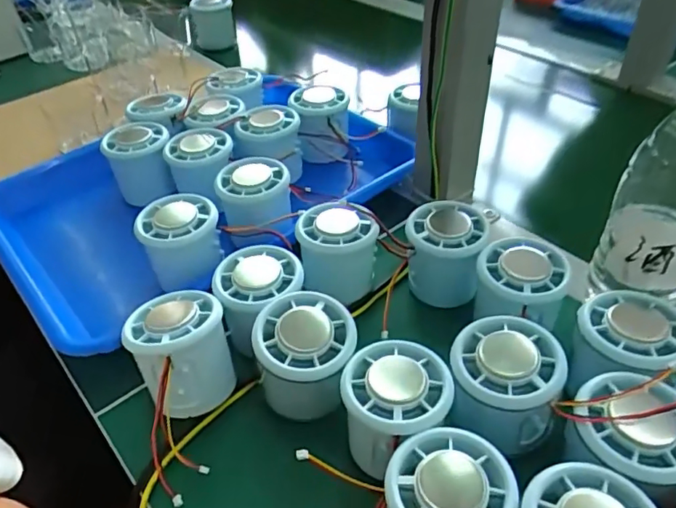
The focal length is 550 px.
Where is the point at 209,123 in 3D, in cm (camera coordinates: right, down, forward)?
(-11.0, -11.2, 47.7)

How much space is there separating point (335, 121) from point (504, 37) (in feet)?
1.82

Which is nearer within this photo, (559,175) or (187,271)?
(187,271)

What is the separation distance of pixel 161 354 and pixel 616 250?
0.27 m

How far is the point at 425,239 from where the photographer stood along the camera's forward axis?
368mm

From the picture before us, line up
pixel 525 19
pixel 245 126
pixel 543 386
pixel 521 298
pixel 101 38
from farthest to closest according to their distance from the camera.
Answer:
pixel 525 19 > pixel 101 38 > pixel 245 126 > pixel 521 298 > pixel 543 386

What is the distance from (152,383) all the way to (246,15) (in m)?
0.95

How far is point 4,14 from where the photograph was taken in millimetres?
741

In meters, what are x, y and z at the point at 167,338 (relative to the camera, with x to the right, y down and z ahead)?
(-0.093, 0.046, 0.303)

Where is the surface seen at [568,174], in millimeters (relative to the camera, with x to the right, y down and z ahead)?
(423, -146, 1016)

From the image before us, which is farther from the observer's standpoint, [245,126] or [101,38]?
[101,38]

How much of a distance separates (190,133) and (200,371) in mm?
235

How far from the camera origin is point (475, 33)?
351 millimetres

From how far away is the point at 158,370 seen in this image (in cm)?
30.5

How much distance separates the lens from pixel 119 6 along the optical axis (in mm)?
827

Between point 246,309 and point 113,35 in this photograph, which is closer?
point 246,309

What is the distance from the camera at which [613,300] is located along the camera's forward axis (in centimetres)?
31.5

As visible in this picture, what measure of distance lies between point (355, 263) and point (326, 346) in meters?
0.08

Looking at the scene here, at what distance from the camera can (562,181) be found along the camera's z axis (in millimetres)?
1025

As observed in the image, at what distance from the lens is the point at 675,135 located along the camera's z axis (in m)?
0.30

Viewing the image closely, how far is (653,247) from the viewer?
312 mm

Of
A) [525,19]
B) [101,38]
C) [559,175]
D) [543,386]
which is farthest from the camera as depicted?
[559,175]

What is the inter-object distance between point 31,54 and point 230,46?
0.889 ft
